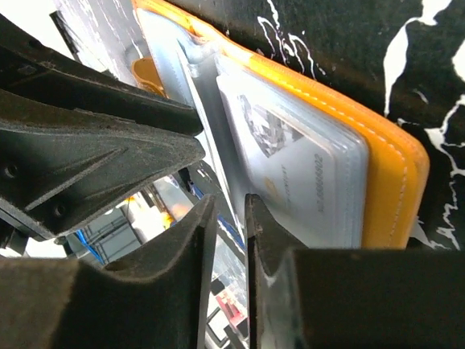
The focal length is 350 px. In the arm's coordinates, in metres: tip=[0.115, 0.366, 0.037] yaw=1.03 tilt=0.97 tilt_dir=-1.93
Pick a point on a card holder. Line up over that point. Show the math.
Card holder: pixel (398, 159)
Spot straight below the gripper: (247, 188)
Offset right in the image: about 0.043 m
Offset up in the image: about 0.076 m
Image right, in the arm's axes = (cos(yaw), sin(yaw)) = (cos(1.03), sin(1.03)) = (0.515, 0.857)
Image up, in the arm's axes = (-sin(yaw), cos(yaw)) = (-0.857, 0.515)
Move = offset right * image right + offset up * image up = 0.043 * (0.515, 0.857) + 0.076 * (-0.857, 0.515) = (-0.043, 0.076) m
Goal = tip + move = (0.115, 0.366) + (-0.043, 0.076) = (0.072, 0.442) m
Length of the move = sqrt((-0.043)^2 + 0.076^2) = 0.087 m
Lined up before the move (within 0.02 m)? 0.087 >= 0.02, so no
